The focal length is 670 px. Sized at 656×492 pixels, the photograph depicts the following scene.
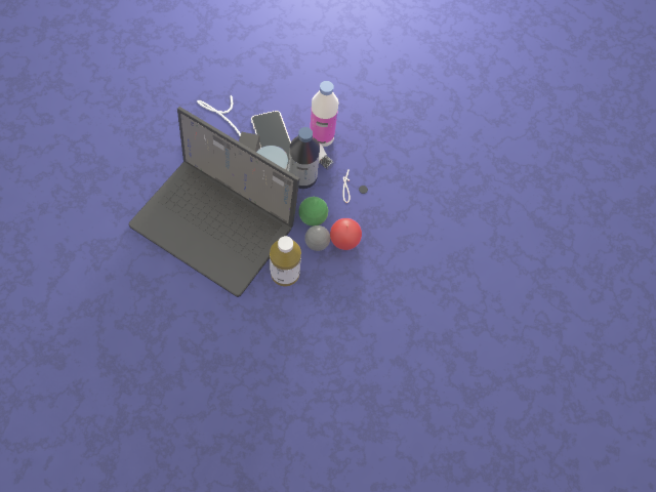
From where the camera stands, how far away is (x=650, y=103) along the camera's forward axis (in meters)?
1.736

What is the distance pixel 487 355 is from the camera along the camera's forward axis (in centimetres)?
142.2

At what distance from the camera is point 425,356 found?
141.2 cm

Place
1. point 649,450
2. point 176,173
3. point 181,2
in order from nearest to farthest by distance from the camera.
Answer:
point 649,450 < point 176,173 < point 181,2

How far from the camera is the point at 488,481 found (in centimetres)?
131.3

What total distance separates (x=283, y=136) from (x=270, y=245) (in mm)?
292

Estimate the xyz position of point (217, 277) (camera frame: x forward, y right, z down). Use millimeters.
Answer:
(1445, -238, 68)

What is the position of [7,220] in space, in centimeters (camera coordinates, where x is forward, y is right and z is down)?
(148.2, -71.1, -5.6)

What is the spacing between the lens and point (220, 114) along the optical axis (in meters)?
1.631

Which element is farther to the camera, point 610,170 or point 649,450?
point 610,170

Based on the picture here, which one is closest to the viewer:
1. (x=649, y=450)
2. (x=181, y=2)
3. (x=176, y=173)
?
(x=649, y=450)

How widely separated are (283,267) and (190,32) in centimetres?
75.7

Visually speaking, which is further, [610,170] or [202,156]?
[610,170]

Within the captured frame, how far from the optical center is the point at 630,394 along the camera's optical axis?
140.6 centimetres

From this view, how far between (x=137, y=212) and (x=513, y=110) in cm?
95.8

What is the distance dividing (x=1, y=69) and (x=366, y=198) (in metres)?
0.959

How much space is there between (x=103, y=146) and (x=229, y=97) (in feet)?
1.067

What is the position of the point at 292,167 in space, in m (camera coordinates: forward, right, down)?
(1.500, -0.079, -0.176)

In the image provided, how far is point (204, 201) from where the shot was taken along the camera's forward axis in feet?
4.983

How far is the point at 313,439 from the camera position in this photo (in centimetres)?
132.6

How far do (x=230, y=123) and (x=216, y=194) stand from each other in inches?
8.00

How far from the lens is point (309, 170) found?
149.3 cm
